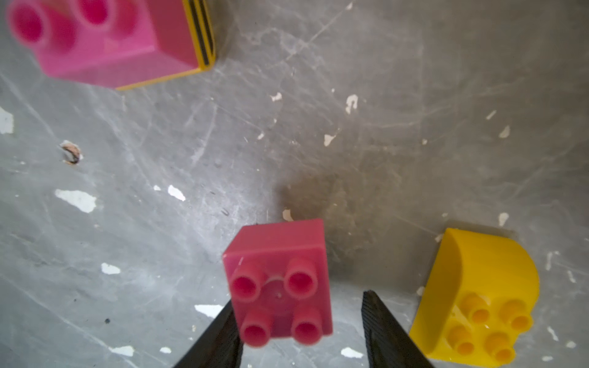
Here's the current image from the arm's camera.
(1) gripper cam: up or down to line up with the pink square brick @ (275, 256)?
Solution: Up.
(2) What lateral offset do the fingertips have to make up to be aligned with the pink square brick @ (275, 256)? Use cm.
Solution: 0.9 cm left.
